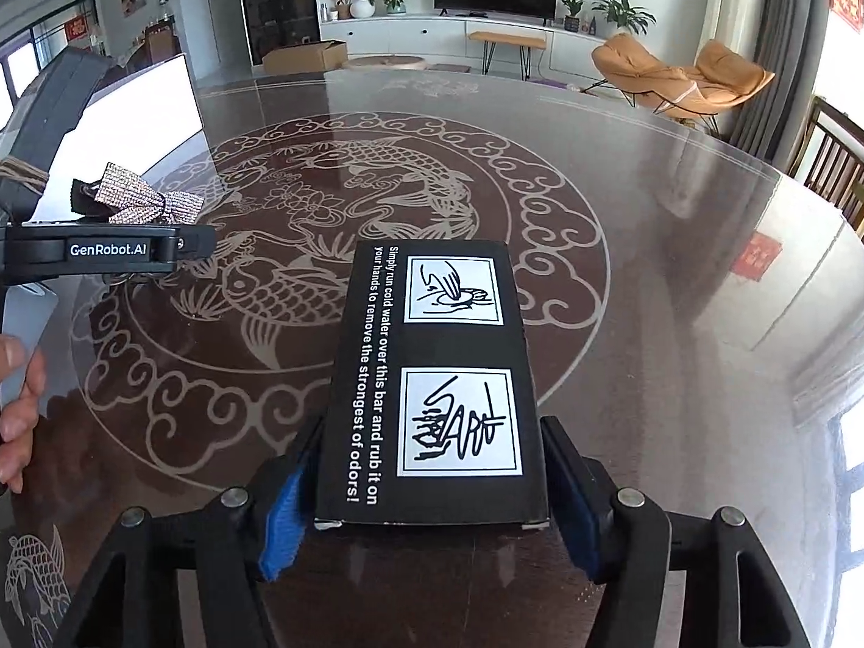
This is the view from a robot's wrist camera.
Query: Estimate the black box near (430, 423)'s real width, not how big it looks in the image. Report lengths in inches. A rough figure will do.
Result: 2 in
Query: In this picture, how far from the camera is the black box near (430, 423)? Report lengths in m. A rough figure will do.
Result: 0.10 m
